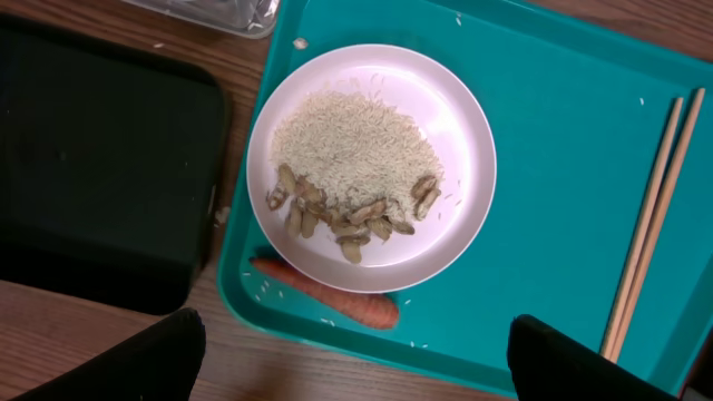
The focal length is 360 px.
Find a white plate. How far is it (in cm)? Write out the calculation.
Position in the image: (417, 87)
Edge pixels: (283, 256), (458, 80)
Apparent size = √((458 − 283)² + (256 − 80)²) = 248 px
Physical size ≈ 18.8 cm
Depth = focal length × physical size ÷ apparent size = 360 × 18.8 ÷ 248 = 27.3 cm
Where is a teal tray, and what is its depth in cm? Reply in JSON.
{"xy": [575, 87], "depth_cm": 27.9}
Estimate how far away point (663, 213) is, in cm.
29.7
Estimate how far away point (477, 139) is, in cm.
27.8
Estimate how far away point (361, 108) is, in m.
0.28
